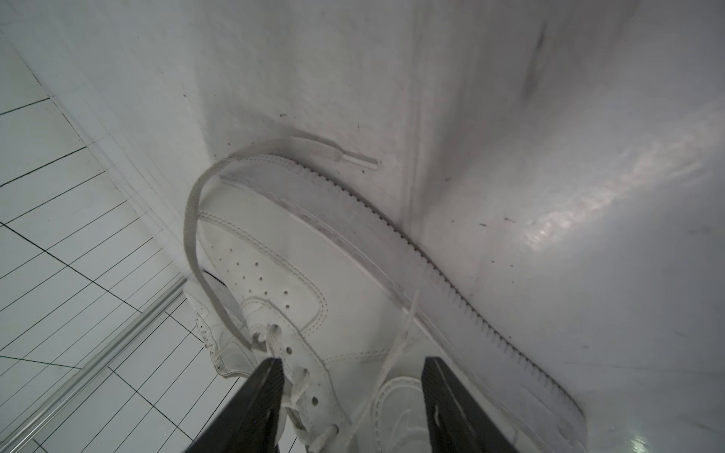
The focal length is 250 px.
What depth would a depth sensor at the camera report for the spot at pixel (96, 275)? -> 21.1 inches
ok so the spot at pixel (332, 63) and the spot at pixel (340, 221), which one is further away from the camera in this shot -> The spot at pixel (340, 221)
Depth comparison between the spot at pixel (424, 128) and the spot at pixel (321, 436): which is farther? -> The spot at pixel (321, 436)
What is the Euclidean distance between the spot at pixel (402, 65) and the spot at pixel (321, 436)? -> 5.9 inches
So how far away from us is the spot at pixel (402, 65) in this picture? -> 3.2 inches
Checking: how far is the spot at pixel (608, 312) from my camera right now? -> 3.9 inches
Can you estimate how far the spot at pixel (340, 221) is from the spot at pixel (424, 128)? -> 2.2 inches
